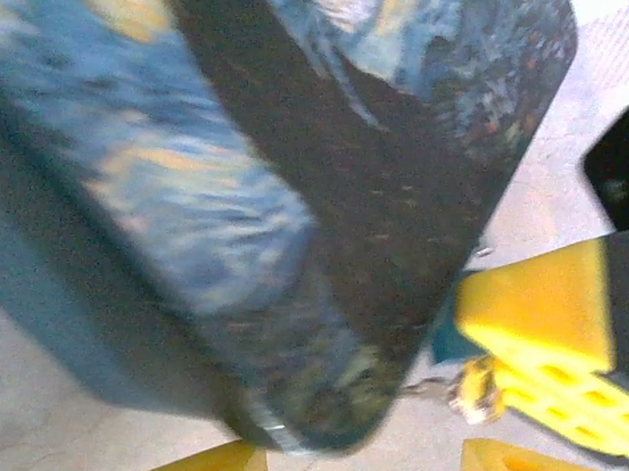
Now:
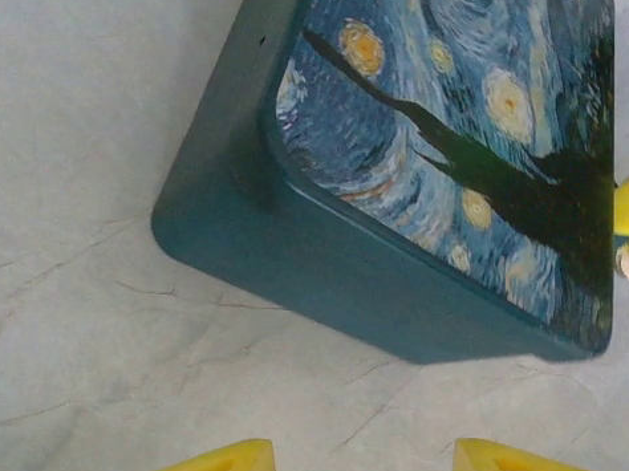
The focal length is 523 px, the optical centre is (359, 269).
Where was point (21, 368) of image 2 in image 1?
out of view
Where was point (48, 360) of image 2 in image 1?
out of view
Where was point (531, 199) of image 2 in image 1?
moved
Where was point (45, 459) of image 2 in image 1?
out of view
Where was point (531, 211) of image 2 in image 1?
moved
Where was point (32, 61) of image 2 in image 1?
out of view
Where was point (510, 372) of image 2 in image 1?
hidden
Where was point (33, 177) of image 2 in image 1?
out of view
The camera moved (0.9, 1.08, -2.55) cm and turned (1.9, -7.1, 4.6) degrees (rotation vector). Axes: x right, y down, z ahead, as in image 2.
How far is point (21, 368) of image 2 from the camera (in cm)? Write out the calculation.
Same point in image 1: out of view, so can't triangulate
Estimated depth: about 12.8 cm
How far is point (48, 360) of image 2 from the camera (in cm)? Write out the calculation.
Same point in image 1: out of view, so can't triangulate
Estimated depth: about 13.2 cm
